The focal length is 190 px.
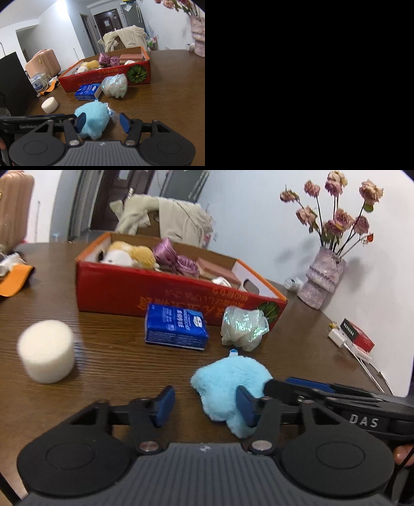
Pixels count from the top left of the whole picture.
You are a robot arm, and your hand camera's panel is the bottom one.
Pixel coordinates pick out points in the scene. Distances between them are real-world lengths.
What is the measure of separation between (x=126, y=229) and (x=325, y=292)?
983 mm

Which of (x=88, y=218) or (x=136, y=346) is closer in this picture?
(x=136, y=346)

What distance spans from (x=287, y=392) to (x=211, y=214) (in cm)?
223.6

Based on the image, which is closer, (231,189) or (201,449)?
(201,449)

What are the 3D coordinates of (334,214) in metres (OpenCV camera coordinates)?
(0.429, -0.428, 0.428)

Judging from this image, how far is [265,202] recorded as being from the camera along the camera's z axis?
1.027 m

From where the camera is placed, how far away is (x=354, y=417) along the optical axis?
0.306 feet

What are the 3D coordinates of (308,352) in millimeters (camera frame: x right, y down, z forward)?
(209, 20, 356)

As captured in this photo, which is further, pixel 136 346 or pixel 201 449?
pixel 136 346

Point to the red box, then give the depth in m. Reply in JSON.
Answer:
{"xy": [165, 294], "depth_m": 0.239}

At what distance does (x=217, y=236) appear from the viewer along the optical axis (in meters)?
1.655

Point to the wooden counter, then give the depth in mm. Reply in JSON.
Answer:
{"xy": [109, 356], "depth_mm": 184}

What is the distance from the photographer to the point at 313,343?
39.6 centimetres

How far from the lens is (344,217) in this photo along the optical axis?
0.399 meters

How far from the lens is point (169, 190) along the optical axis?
2.127 metres

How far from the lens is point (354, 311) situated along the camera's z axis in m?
0.568

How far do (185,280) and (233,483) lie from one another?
8.87 inches

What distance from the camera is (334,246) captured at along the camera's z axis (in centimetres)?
52.1

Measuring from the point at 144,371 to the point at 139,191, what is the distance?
4681 mm
